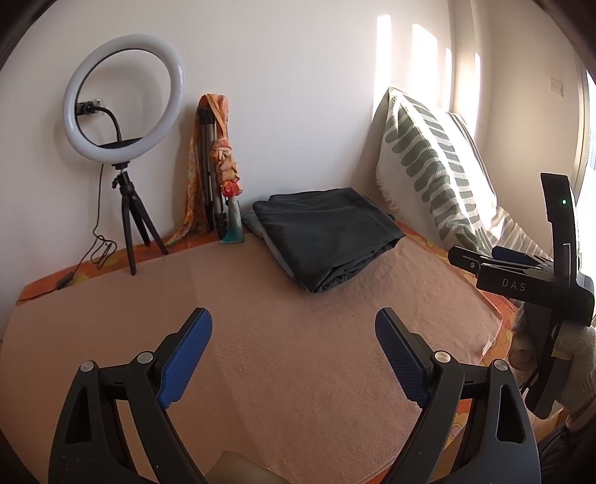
Prompt: Estimate the extra distance from the camera to the point at (161,133) compared with the point at (383,365). (Unit: inches) Roughly is fine.
Response: by 2in

Prompt: What distance is the point at (157,77) from the camera at? (Unit: inches) Roughly is fine.
Response: 12in.

Prompt: What's the z-distance of the point at (257,122) from the camera? (Unit: inches) Roughly is fine.
Response: Roughly 19in.

Prompt: Do you think the point at (228,387) or the point at (212,429) is closer to the camera?
Response: The point at (212,429), by the look of it.

Prompt: Measure the straight-line distance from the point at (283,299) to the point at (161,133). (Unit: inches) Roughly is fine.
Response: Around 15in.

Prompt: The point at (283,299): less than 8in from camera? Yes or no?
Response: no

Prompt: What's the 3D distance the point at (212,429) to the point at (257,122)? (Unit: inches) Roughly is fine.
Response: Somewhere around 23in.

